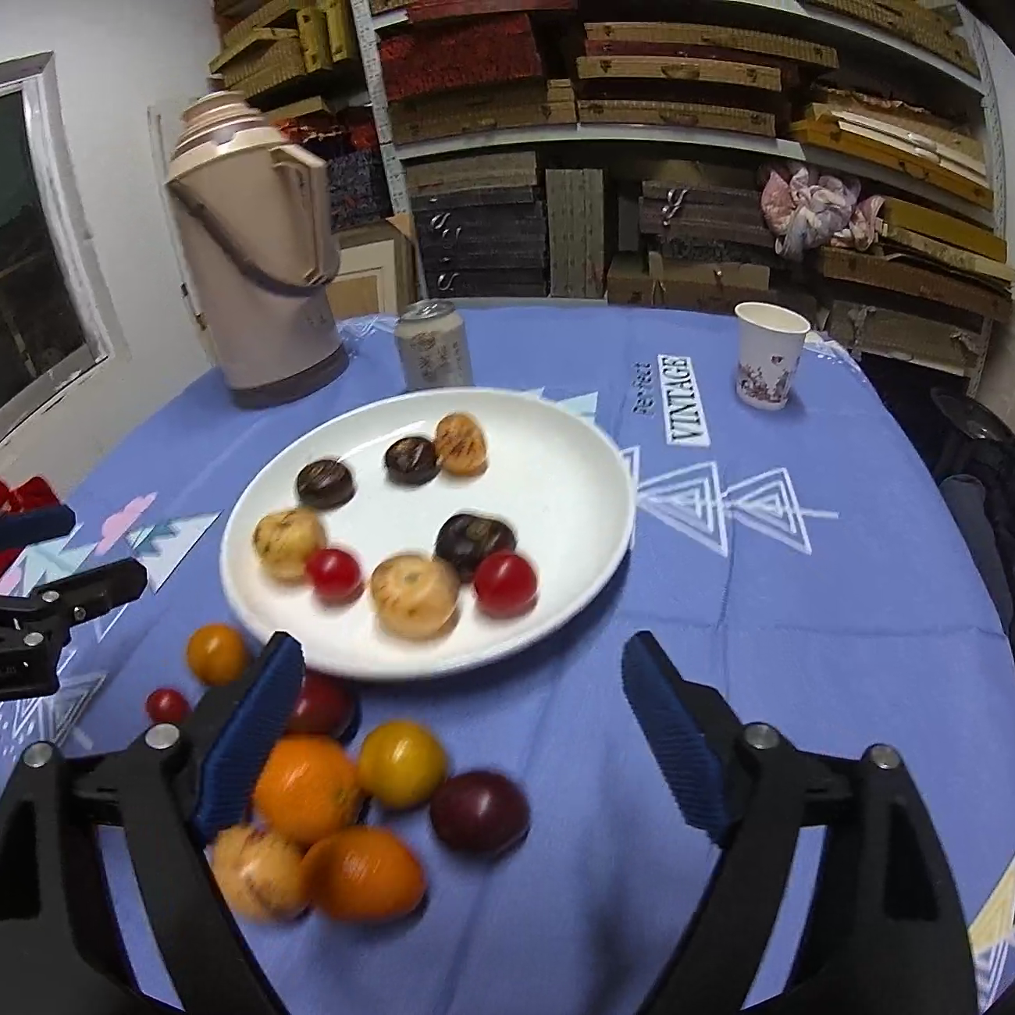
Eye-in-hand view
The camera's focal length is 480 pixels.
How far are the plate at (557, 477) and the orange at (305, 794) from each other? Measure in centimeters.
It comes to 24.9 cm.
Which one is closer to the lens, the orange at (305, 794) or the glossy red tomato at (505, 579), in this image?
The orange is nearer the lens.
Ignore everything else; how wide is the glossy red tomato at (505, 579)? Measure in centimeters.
Around 3.2 cm across.
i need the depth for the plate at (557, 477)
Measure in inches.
Depth: 12.7 in.
